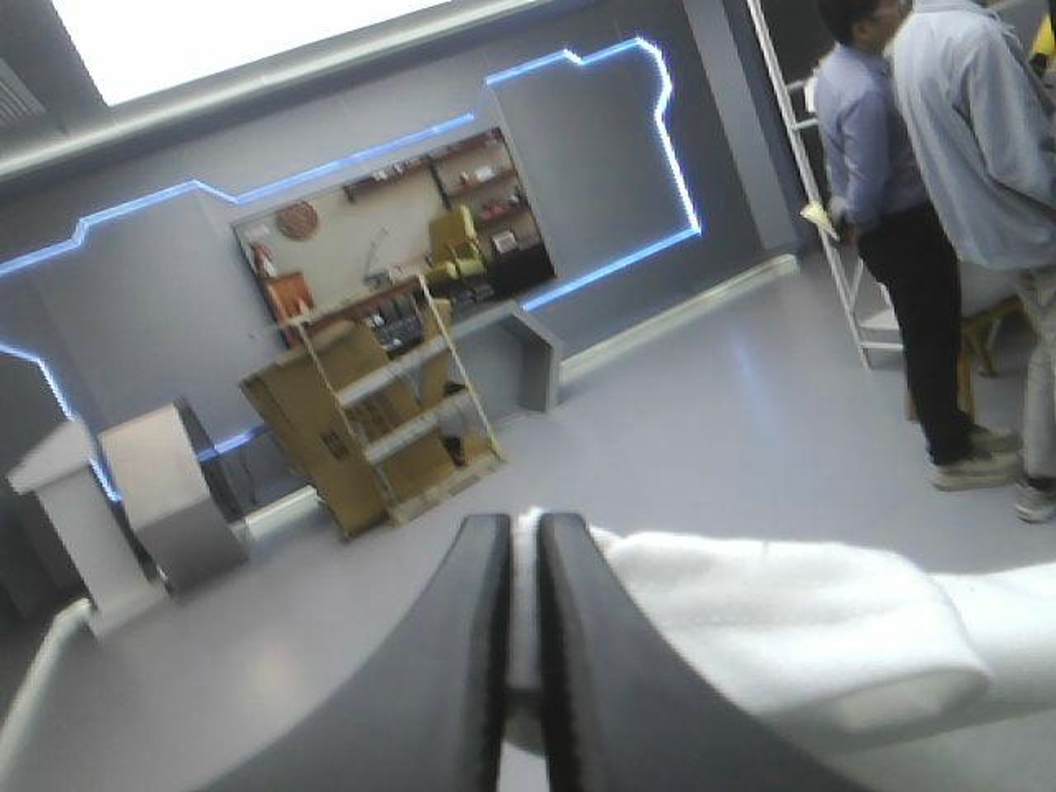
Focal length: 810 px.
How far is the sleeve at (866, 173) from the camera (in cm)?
221.2
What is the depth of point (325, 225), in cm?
542.6
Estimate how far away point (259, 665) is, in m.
3.503
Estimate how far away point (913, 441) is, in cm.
306.5
